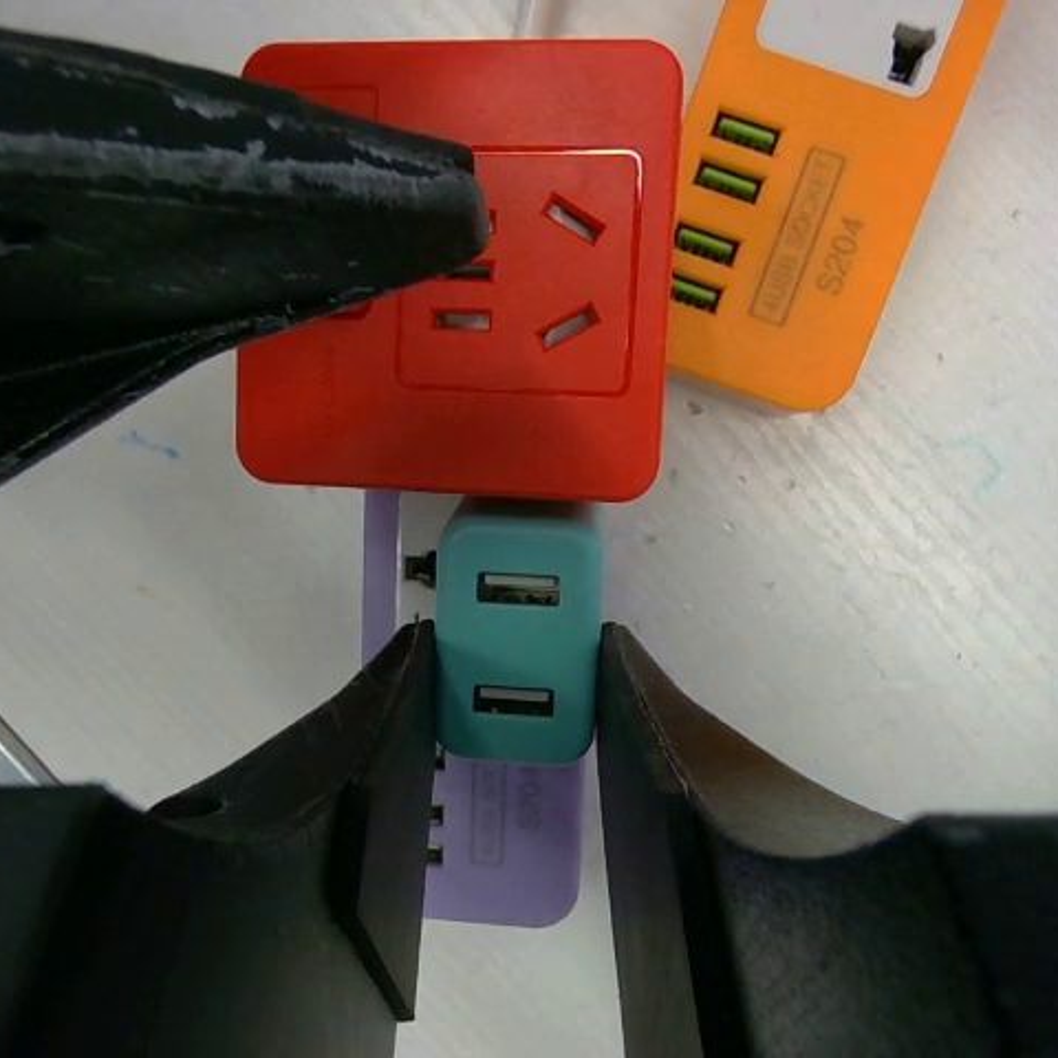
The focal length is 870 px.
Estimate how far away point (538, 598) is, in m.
0.133
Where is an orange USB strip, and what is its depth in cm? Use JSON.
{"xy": [827, 100], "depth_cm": 16.0}
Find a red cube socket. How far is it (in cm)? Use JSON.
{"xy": [503, 375], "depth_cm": 11.5}
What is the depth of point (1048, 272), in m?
0.189
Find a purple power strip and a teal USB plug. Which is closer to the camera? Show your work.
Purple power strip: pixel (510, 836), depth ≈ 17.6 cm
Teal USB plug: pixel (519, 618), depth ≈ 13.4 cm
Compare the depths: 13.4 < 17.6
Closer to the camera: teal USB plug
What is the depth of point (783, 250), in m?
0.165
